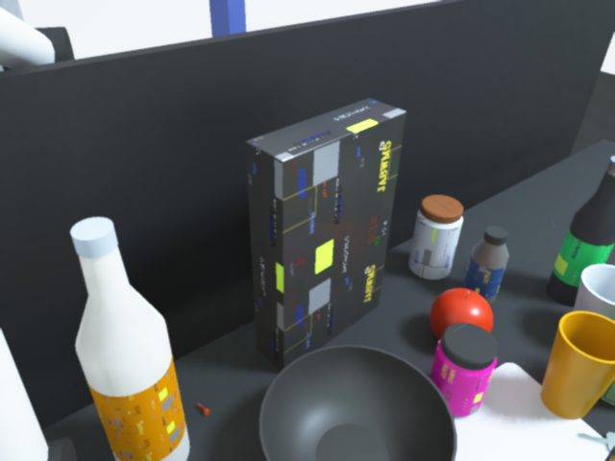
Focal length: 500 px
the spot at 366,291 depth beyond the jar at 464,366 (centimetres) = 15.7
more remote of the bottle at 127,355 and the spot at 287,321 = spot at 287,321
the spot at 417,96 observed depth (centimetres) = 82.0
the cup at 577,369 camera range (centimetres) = 53.8
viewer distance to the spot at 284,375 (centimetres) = 55.2
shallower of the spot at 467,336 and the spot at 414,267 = spot at 467,336
